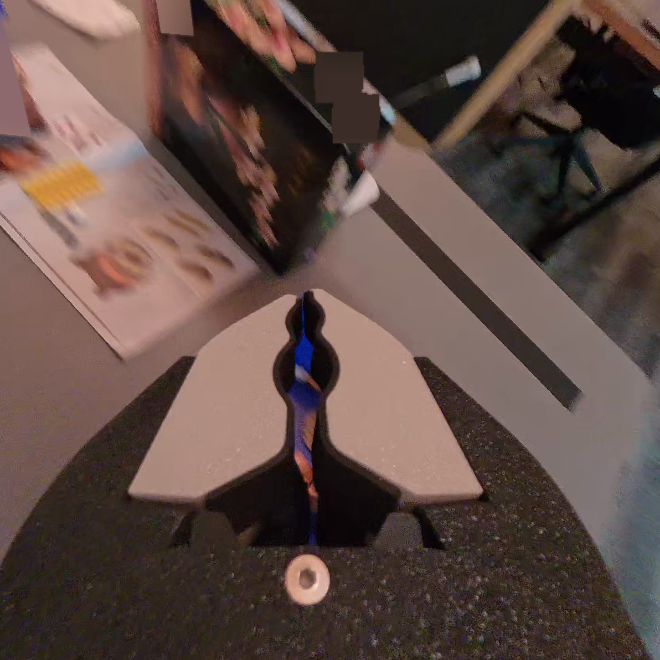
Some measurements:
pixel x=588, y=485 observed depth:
0.478m.
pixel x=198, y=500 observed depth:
0.062m.
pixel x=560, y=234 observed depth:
1.800m.
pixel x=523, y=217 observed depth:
1.888m.
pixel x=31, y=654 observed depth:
0.041m.
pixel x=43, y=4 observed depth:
0.452m.
